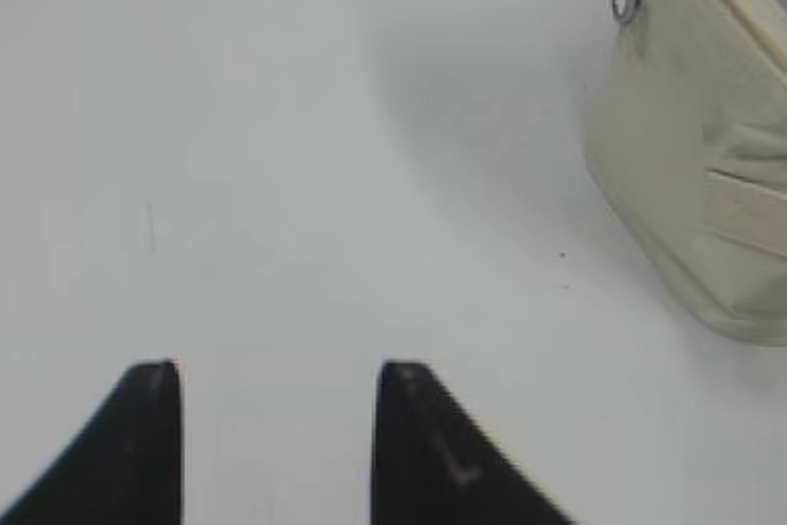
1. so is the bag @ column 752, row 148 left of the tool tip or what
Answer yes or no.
No
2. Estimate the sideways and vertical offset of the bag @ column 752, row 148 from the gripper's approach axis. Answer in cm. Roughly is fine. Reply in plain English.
You'd move 18 centimetres to the right and 6 centimetres down.
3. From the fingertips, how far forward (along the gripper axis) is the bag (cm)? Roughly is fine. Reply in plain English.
Something like 26 centimetres.
